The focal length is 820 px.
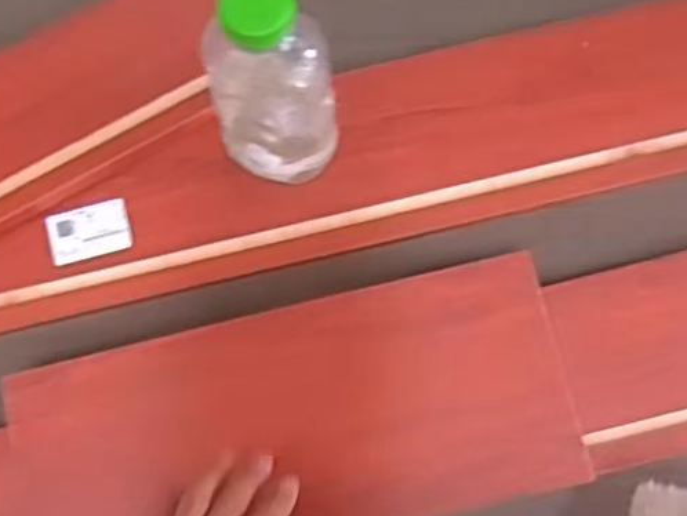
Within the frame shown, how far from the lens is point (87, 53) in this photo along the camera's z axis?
658mm

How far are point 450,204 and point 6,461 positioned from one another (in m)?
0.385

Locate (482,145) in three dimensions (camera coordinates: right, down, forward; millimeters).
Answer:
(107, -88, 654)

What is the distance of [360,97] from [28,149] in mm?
263

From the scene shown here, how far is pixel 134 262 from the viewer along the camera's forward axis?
24.90 inches

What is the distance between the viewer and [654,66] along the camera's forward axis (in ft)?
2.112

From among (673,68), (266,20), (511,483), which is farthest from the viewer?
(673,68)

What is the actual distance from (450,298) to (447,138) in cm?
13.7

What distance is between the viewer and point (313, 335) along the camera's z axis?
58.1cm

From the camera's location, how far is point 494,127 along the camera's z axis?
0.653 metres

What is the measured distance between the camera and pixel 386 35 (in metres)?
0.746

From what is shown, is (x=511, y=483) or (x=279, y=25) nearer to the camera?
(x=279, y=25)

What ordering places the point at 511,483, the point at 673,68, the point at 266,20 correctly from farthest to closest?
the point at 673,68 > the point at 511,483 > the point at 266,20

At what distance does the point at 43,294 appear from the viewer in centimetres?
62.9

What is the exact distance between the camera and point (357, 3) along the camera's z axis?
741mm

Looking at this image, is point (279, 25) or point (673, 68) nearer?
point (279, 25)

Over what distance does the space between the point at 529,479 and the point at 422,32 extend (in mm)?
398

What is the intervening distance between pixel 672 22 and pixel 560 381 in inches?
11.25

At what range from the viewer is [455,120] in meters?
0.649

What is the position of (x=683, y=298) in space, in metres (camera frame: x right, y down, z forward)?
(0.244, 0.030, 0.606)

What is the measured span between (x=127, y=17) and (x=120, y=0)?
0.052 ft

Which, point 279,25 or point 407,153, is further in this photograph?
point 407,153

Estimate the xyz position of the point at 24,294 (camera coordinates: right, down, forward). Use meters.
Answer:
(-0.250, 0.029, 0.627)
